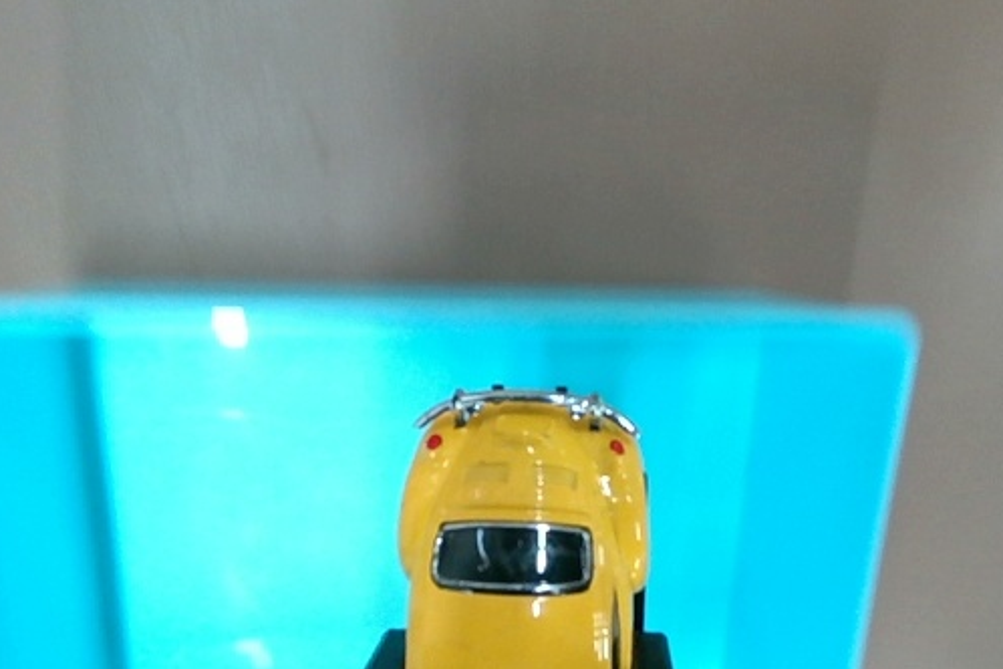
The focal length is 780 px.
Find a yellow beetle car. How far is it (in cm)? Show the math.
Position in the image: (522, 512)
Endpoints: (409, 620), (637, 620)
Span in the image = 637 − 409 = 228 px
Real span ≈ 4.0 cm
Distance = focal length × real span ÷ span in the image = 780 × 4.0 ÷ 228 = 13.7 cm
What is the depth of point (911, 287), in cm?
38.7
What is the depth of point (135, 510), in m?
0.333
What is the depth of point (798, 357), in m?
0.354
